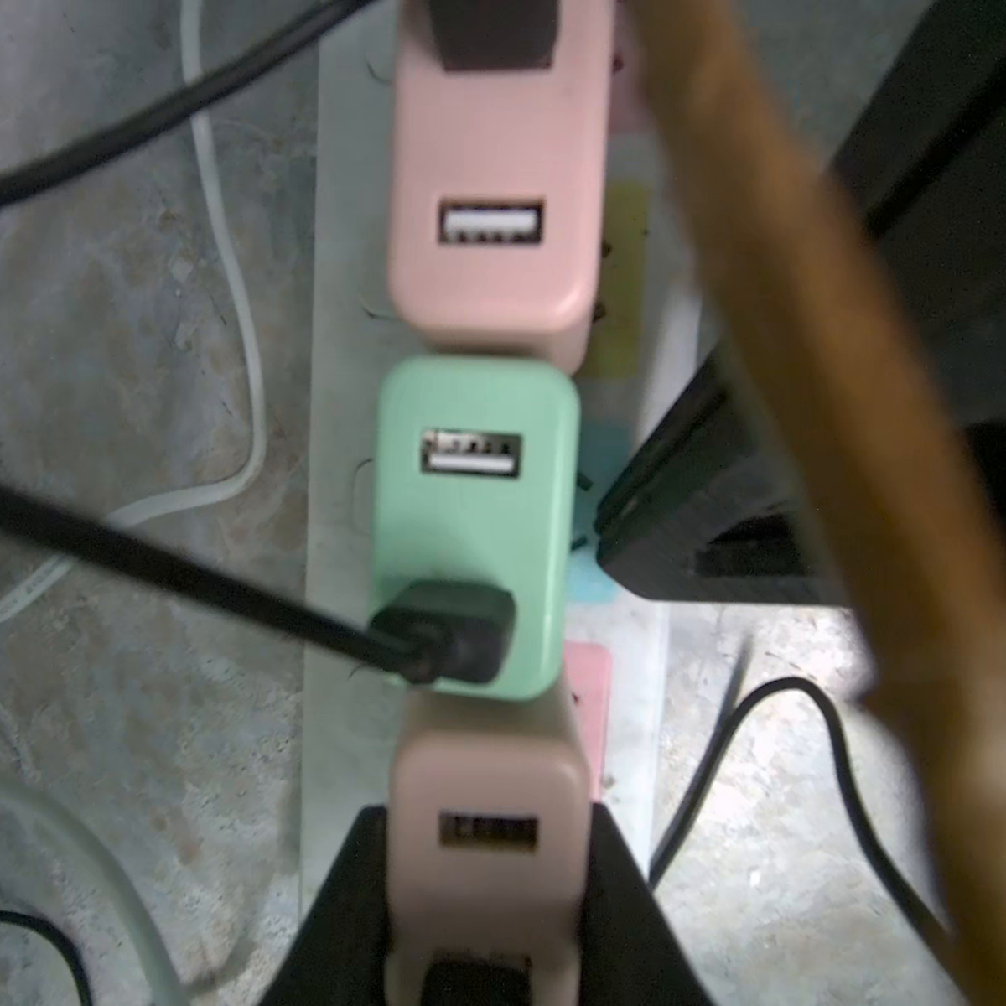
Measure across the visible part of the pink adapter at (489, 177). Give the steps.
Physical size ~ 2.5 cm
Endpoints: (391, 170), (604, 187)
Size in the image = sqrt((604 - 391)**2 + (187 - 170)**2) = 214 px
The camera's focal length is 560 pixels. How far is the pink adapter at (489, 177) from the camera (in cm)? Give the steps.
Distance = focal length * physical size / size in the image = 560 * 2.5 / 214 = 6.5 cm
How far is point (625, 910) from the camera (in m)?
0.064
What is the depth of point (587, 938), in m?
0.063
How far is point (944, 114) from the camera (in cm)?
5.4
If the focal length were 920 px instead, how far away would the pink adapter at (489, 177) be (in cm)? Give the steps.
Distance = focal length * physical size / size in the image = 920 * 2.5 / 214 = 10.7 cm
